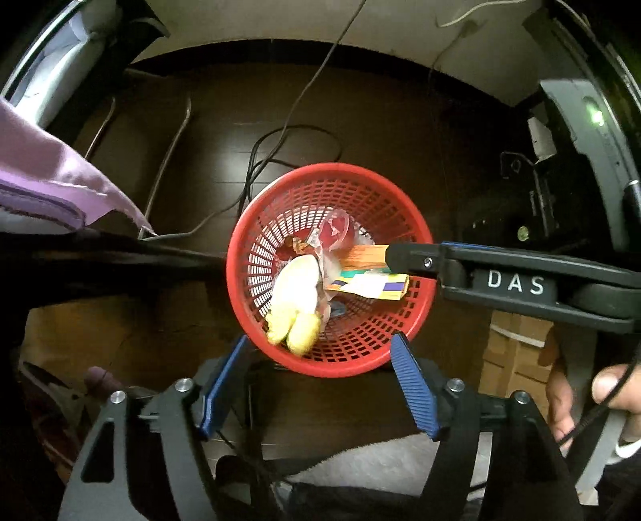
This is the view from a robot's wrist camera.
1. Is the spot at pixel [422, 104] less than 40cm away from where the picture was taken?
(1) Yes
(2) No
(2)
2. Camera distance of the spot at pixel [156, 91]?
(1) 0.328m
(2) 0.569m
(2)
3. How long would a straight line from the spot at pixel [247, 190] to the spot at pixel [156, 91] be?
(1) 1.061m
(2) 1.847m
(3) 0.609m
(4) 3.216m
(3)
